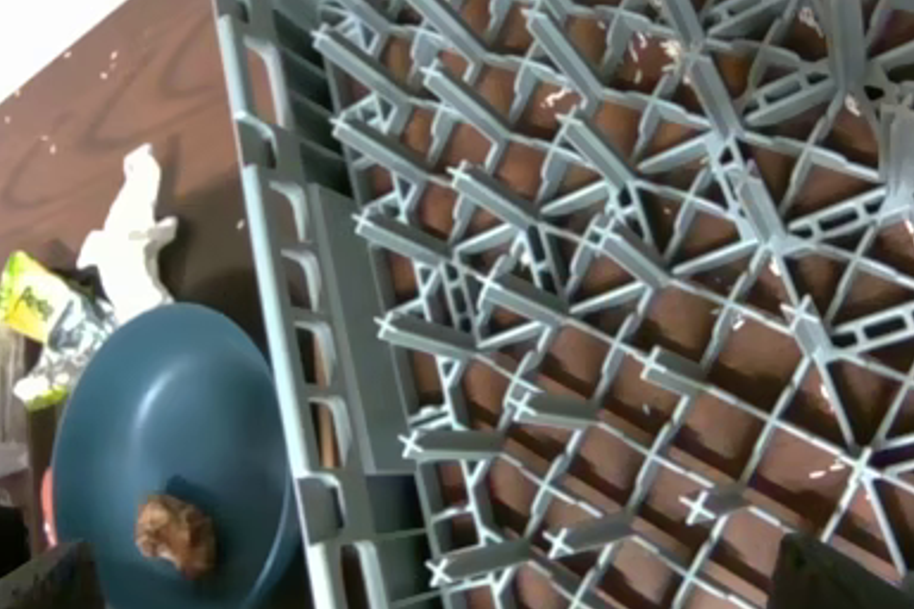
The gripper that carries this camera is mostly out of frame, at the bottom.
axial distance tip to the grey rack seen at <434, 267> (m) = 0.323
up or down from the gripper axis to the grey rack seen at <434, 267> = down
